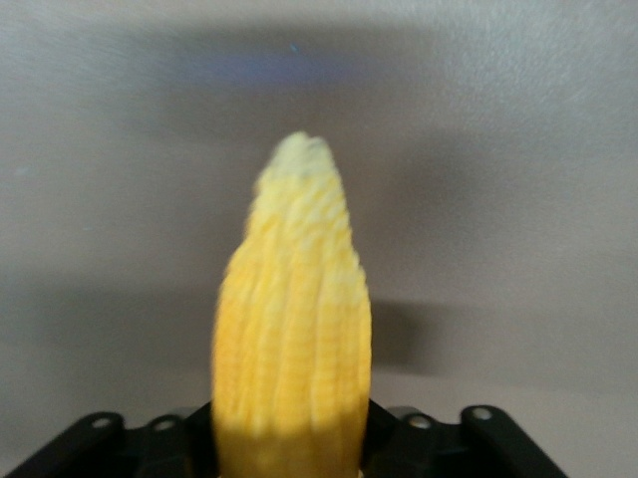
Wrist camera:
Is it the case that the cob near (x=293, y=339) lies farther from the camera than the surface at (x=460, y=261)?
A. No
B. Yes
A
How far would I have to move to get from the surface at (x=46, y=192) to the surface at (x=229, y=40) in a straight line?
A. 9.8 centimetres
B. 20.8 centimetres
A
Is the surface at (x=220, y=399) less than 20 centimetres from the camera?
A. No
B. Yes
B
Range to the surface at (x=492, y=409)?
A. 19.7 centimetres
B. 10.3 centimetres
B
